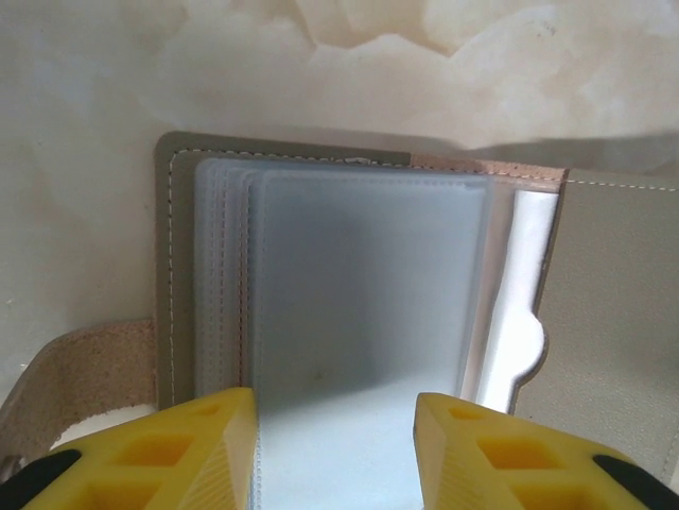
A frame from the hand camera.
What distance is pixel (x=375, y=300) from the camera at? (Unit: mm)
Around 99mm.
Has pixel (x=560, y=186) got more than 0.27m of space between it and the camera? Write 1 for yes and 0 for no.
0
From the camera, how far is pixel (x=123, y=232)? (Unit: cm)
Pixel (x=123, y=232) sits about 8.9cm away.
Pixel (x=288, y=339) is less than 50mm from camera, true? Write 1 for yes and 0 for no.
0
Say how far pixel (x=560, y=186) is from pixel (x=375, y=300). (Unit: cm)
roughly 6.1cm
